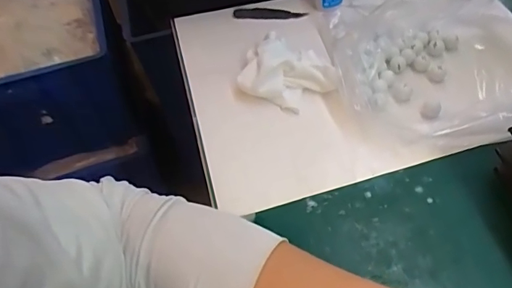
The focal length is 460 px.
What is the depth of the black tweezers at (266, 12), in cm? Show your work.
Edges: (232, 13), (307, 13)
Physical span across the line of sight ≈ 8.4 cm
Apparent span = 307 - 232 = 75 px
Depth = focal length * physical span / apparent span = 460 * 8.4 / 75 = 51.5 cm
